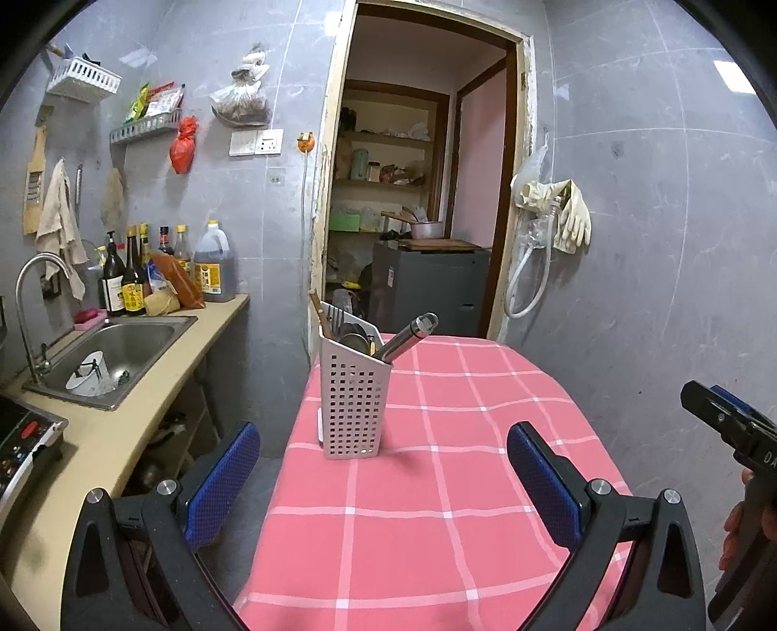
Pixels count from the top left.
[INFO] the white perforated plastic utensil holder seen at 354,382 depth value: 12.1 inches
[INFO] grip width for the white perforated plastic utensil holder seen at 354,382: 2.8 inches
